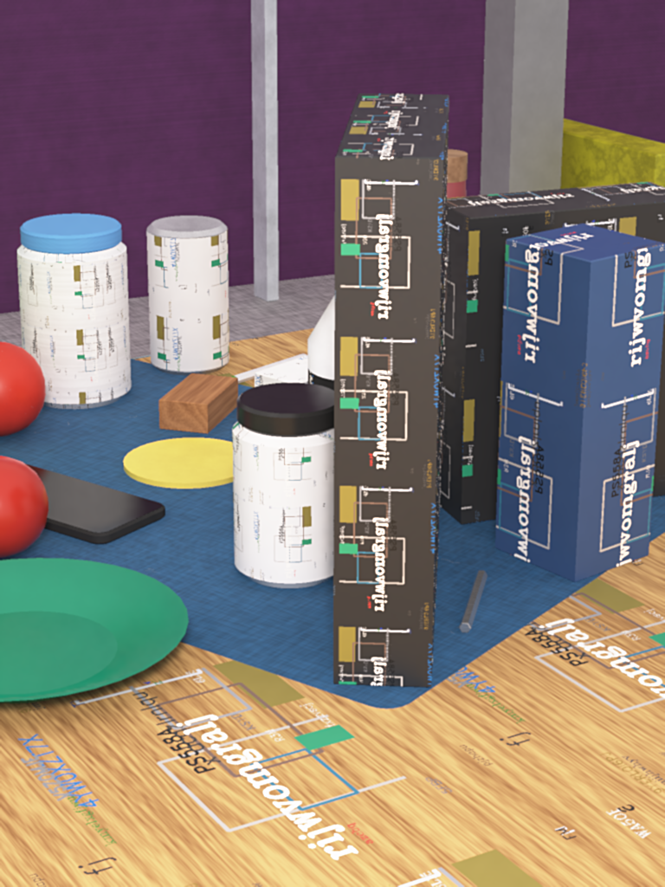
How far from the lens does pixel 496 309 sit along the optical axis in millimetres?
1229

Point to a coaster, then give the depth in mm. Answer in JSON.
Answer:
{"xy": [182, 462], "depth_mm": 1371}

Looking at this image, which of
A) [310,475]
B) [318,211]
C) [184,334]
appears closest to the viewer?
[310,475]

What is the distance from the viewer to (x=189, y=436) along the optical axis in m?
1.44

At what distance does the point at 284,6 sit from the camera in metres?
4.42

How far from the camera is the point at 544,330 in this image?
3.791ft

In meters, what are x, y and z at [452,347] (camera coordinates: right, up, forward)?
(0.079, 0.063, 1.250)

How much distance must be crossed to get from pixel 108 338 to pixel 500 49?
274.1 centimetres

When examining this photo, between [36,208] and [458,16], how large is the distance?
1142mm

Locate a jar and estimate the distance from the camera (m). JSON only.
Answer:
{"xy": [76, 307], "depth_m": 1.463}

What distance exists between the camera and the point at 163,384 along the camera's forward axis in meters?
1.56

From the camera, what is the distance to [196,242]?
153.9cm

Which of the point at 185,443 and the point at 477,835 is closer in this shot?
the point at 477,835

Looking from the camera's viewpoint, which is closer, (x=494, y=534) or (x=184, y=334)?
(x=494, y=534)

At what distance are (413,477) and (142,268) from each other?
352.1cm

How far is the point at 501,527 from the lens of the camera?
1224mm

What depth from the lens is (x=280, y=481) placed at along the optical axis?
1144 millimetres

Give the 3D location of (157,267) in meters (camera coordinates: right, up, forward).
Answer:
(-0.143, 0.144, 1.554)

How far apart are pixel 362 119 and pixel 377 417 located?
0.572 feet
